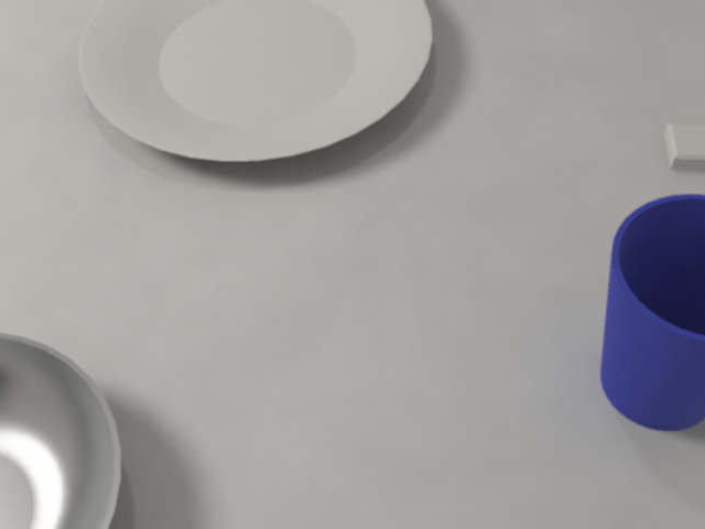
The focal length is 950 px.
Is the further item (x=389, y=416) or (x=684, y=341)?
(x=389, y=416)

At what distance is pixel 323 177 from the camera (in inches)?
23.44

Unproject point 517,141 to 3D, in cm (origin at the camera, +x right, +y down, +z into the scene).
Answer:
(10.5, -7.9, 61.0)

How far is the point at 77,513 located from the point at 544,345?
0.839ft

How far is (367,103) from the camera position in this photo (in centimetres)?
61.4

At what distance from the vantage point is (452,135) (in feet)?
2.019

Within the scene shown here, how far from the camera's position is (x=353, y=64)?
2.148 ft

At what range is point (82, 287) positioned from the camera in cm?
54.7

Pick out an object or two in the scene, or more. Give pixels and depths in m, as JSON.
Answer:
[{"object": "plate", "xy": [250, 71], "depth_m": 0.654}, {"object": "cup", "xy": [693, 289], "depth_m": 0.483}]

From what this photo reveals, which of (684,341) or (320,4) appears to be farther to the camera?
(320,4)

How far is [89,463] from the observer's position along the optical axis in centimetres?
45.8

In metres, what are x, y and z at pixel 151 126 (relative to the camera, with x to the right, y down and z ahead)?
(-0.129, -0.089, 0.605)

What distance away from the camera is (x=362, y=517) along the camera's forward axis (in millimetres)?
457

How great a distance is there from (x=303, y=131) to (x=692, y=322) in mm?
260

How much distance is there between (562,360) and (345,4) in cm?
32.3

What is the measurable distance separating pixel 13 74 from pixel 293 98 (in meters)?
0.205

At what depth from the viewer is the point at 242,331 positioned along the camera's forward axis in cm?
52.5
